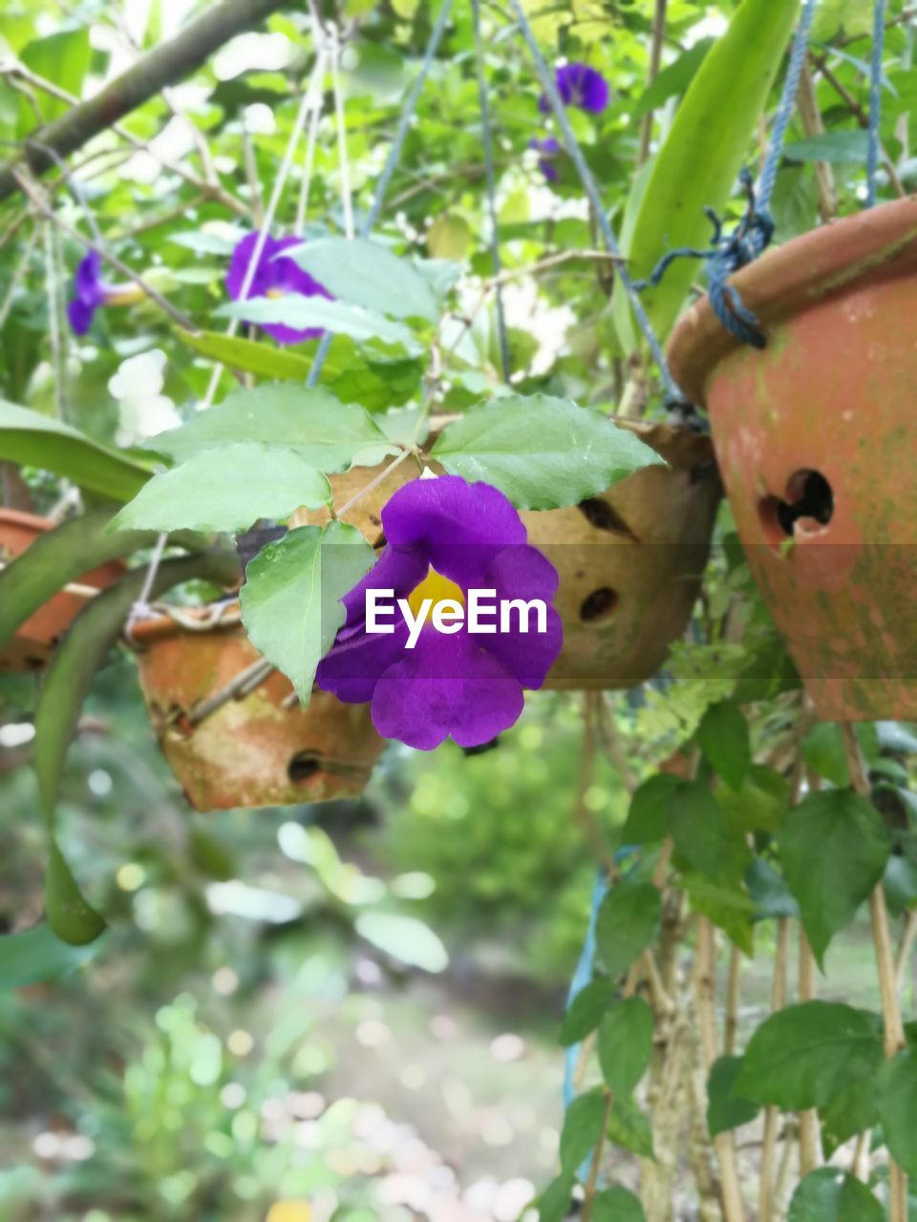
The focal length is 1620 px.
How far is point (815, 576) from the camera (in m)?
0.559
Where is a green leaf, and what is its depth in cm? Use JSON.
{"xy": [282, 427], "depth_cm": 47.9}
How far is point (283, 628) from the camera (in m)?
0.421
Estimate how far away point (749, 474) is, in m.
0.577
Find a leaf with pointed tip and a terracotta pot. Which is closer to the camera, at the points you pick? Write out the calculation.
Leaf with pointed tip: pixel (223, 494), depth ~ 43.3 cm
Terracotta pot: pixel (607, 558), depth ~ 62.8 cm
Compare the depths: 43.3 < 62.8
Answer: leaf with pointed tip
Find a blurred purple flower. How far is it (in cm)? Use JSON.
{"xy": [461, 662], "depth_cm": 45.9}
